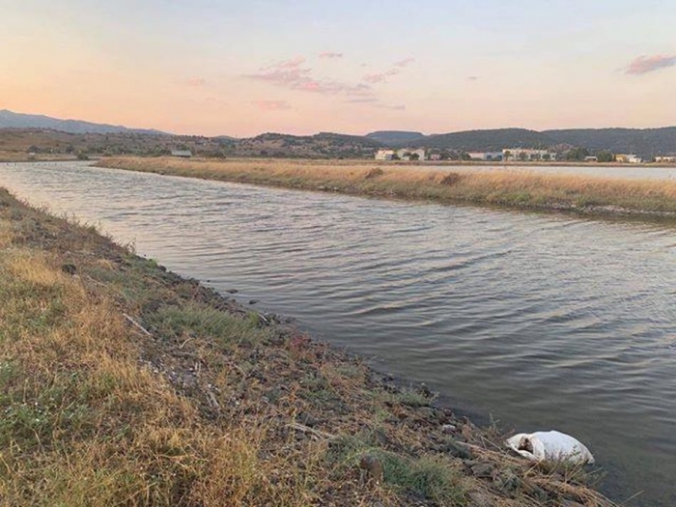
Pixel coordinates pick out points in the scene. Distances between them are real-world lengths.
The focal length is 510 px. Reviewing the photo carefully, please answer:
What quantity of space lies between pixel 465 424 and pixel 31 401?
205 inches

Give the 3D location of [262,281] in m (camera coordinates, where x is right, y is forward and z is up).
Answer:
(-2.28, 15.23, -0.84)

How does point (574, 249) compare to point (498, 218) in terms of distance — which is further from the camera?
point (498, 218)

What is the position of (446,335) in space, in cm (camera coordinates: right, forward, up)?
(227, 1056, -171)

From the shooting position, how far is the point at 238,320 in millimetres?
9391

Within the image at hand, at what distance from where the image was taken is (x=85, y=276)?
1033cm

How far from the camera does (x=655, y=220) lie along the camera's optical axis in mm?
28594

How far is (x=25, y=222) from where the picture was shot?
16.6 metres

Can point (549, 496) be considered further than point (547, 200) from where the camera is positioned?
No

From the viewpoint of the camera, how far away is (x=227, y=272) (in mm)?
16391

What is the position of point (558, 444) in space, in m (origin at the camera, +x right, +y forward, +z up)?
(2.66, 6.10, -2.31)

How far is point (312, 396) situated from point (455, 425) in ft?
6.57

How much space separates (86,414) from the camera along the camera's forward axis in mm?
4539

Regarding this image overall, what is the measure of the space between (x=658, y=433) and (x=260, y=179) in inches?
2236

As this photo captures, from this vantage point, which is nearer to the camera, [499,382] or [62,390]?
[62,390]

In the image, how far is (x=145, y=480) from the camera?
3.72m

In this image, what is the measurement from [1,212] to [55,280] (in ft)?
43.3

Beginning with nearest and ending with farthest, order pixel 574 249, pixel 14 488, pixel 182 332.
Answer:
1. pixel 14 488
2. pixel 182 332
3. pixel 574 249

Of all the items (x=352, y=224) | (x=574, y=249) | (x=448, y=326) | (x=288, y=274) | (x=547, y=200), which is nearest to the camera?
(x=448, y=326)

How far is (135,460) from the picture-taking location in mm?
3885

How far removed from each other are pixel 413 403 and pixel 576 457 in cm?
219

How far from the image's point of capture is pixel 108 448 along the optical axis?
13.4ft

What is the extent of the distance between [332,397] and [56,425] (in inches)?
130
